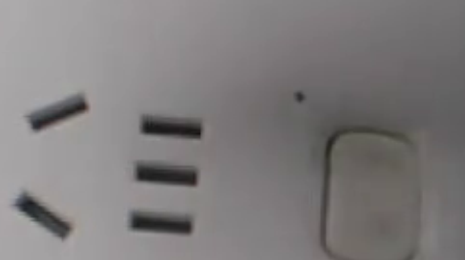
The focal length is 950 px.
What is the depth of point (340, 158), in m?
0.112
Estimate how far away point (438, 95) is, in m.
0.115
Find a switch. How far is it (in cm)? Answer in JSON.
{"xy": [371, 216], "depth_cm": 11.0}
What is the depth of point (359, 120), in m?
0.113
